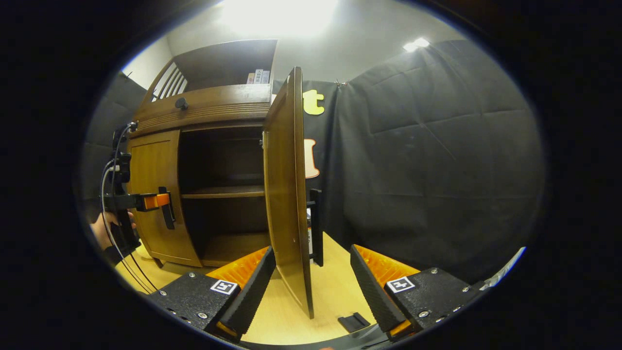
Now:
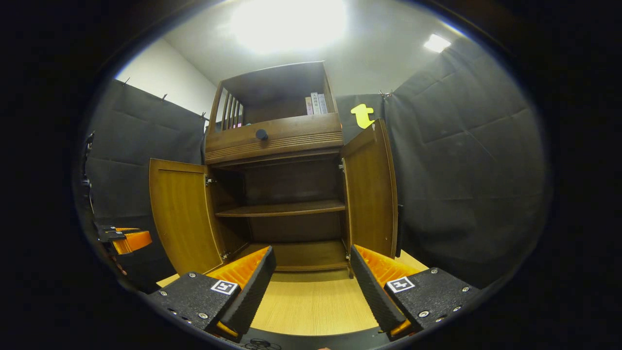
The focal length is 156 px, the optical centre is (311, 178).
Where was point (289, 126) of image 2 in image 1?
[213, 95]
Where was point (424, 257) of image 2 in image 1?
hidden
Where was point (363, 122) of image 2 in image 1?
[310, 108]
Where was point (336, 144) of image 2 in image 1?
[259, 115]
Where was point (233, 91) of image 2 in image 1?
[180, 66]
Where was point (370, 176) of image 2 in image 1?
[278, 147]
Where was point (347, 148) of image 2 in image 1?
[267, 119]
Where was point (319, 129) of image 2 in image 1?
[243, 99]
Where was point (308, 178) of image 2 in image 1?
[234, 161]
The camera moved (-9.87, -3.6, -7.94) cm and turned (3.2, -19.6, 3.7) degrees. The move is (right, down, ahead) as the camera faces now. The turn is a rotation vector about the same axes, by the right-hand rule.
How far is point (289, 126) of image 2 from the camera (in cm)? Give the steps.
Match in image 1: (213, 95)
Lens distortion: too large to triangulate
Depth ≈ 49.3 cm
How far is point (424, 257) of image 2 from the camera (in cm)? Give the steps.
Match in image 1: hidden, so can't triangulate
Depth ≈ 65.2 cm
